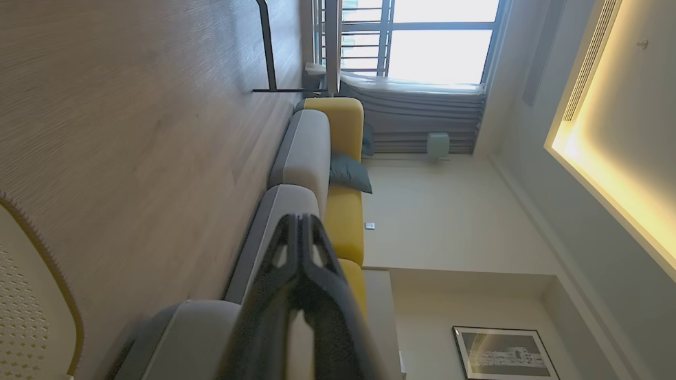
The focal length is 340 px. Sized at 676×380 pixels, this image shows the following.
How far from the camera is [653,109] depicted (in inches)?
81.53

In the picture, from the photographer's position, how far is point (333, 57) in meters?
1.36

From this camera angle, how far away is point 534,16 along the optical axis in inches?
125.15

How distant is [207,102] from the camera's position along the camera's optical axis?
3.823 feet

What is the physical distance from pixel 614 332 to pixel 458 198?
1.58 m

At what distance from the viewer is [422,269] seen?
270.8 cm

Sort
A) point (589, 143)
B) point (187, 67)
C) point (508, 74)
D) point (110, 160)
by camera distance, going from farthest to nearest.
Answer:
1. point (508, 74)
2. point (589, 143)
3. point (187, 67)
4. point (110, 160)

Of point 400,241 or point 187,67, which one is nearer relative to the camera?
point 187,67

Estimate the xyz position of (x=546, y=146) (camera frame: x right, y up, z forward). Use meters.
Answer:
(1.761, 0.376, 2.980)

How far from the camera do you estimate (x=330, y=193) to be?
283.3 cm

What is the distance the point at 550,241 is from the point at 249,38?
2.83 m

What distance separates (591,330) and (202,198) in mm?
2542

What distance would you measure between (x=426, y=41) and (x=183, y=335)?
12.285 feet

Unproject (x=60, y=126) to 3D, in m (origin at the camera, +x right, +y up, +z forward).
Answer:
(-0.495, 0.114, 0.544)

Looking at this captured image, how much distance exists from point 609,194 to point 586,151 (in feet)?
1.36

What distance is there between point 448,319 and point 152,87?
102.82 inches

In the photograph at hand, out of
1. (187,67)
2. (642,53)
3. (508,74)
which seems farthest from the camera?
(508,74)

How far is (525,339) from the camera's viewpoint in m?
2.55

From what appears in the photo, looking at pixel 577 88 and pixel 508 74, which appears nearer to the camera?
pixel 577 88

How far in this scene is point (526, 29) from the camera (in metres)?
3.25

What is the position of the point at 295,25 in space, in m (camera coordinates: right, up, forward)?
(-0.387, 1.462, 2.910)

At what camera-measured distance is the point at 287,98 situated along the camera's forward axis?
2671 millimetres

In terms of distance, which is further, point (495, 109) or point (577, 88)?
point (495, 109)
